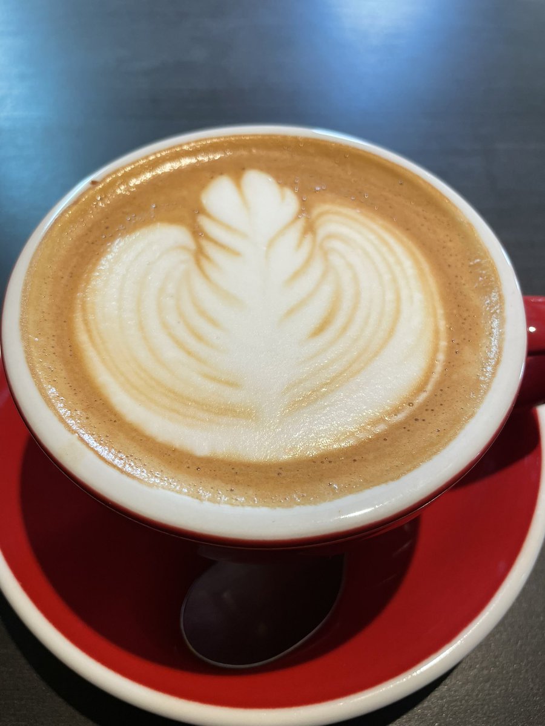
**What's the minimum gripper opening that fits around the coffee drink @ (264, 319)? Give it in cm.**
8.6 cm

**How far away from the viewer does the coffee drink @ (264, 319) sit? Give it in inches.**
6.4 in

